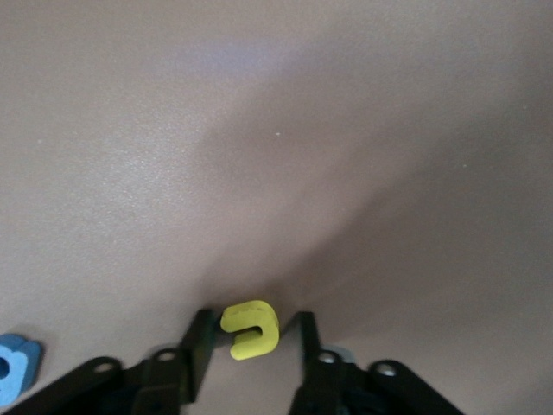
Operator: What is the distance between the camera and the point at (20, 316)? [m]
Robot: 0.156 meters or so.
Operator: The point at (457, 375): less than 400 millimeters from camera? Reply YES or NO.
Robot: YES
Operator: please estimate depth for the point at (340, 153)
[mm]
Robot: Around 140 millimeters.
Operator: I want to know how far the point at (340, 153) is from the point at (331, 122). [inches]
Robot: Estimated: 0.5 inches.
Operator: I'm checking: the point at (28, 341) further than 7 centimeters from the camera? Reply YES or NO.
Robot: YES
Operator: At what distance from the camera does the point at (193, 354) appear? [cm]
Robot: It's about 12.9 centimeters away.
